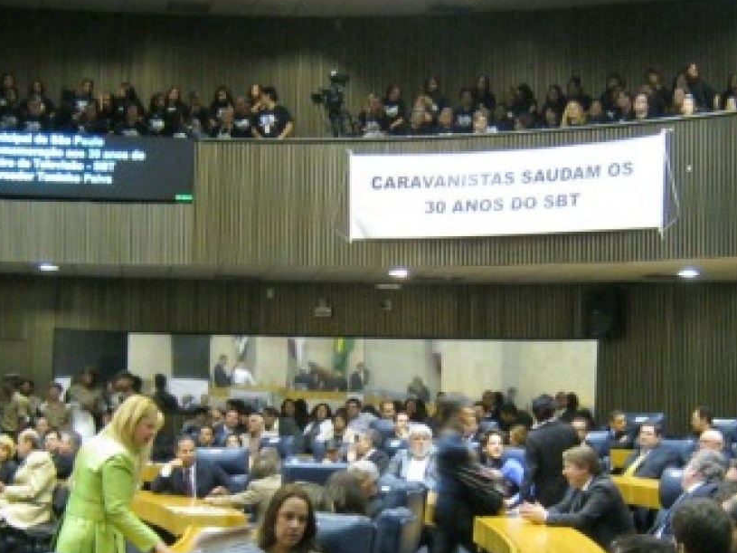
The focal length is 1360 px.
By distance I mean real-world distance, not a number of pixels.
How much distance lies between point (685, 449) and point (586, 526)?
14.9 feet

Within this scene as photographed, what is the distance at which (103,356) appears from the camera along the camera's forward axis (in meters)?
20.1

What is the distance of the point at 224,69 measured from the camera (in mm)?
20806

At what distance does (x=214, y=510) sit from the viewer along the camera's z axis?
9653 millimetres

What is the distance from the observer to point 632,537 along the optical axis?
13.1ft

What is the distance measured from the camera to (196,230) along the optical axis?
55.1 ft

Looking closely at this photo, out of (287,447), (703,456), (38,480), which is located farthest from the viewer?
(287,447)

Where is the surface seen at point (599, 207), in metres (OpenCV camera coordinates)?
(2.55, -0.76, 14.99)

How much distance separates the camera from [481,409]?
58.7ft

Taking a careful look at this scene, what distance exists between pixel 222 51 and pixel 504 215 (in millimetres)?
6962

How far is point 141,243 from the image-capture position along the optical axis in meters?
16.9

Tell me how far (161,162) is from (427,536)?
27.6ft

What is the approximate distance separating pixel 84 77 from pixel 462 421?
13.9 meters

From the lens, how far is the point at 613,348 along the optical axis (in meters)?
19.1

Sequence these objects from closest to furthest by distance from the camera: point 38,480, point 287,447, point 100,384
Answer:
point 38,480 → point 287,447 → point 100,384

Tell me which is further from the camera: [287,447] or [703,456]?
[287,447]

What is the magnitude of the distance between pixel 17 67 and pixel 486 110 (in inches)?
297

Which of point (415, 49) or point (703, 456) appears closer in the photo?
point (703, 456)

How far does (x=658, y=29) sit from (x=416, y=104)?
13.2 feet

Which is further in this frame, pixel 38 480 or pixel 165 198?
pixel 165 198

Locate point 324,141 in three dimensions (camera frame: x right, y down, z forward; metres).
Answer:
(-0.54, -1.63, 16.60)

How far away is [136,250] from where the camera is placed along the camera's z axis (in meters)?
16.9

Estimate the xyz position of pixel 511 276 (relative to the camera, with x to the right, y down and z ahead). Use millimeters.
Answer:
(1916, 0, 18231)
